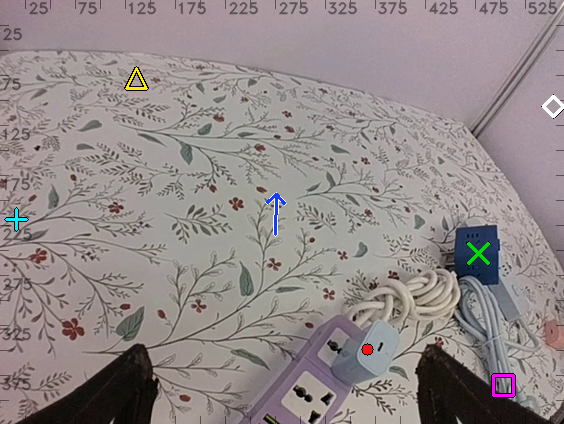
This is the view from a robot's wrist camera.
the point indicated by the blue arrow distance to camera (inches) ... 14.8
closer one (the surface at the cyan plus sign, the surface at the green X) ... surface at the cyan plus sign
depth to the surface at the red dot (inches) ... 8.2
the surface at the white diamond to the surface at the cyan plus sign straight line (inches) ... 41.6
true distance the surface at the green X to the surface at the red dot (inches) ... 9.0
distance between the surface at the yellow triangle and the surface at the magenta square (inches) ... 25.2
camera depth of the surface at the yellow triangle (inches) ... 16.8
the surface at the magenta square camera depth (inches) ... 10.6
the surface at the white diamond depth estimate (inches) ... 23.5
